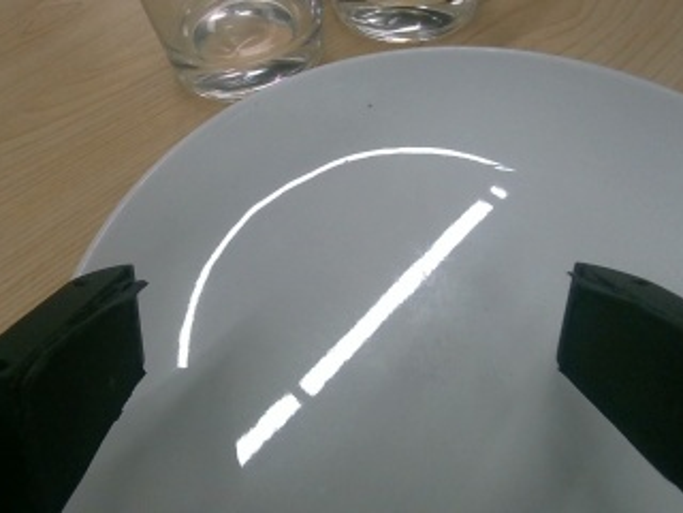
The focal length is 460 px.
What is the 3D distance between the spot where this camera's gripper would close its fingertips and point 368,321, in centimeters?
1.8

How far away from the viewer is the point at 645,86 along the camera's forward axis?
0.142m

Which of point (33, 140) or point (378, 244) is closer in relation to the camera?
point (378, 244)

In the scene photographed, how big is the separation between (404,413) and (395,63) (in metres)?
0.108

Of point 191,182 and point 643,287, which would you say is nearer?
point 643,287

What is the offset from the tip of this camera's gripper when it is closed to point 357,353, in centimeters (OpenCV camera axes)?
(0.5, 1.8, 0.8)

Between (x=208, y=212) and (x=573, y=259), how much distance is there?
10.5 cm

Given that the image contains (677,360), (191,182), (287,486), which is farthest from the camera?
(191,182)

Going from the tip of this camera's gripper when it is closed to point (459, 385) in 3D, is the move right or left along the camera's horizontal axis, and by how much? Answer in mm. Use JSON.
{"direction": "right", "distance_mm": 30}

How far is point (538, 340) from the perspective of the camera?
0.124m

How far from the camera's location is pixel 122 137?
171 mm

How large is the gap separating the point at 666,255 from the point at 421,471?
0.294ft

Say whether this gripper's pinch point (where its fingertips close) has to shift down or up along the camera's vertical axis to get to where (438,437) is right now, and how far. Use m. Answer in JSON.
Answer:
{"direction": "down", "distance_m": 0.035}

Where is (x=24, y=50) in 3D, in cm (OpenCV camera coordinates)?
(-14.6, -9.5, 19.9)

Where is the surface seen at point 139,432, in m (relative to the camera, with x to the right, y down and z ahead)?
(-0.047, 0.041, 0.103)

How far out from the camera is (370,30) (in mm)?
192

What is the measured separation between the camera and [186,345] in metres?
0.118

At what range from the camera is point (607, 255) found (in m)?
0.135

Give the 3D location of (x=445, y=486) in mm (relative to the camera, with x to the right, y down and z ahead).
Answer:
(23, 52, 107)

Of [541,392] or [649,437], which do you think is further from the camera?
[541,392]

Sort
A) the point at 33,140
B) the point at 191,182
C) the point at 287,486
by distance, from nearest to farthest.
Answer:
the point at 287,486
the point at 191,182
the point at 33,140

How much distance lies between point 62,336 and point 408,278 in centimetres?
9.1

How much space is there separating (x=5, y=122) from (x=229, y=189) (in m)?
0.115

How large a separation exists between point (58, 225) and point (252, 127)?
0.076m

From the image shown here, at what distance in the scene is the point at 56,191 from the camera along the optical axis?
0.520 ft

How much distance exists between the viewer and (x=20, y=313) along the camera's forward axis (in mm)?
135

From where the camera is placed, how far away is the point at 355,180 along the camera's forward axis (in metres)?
0.147
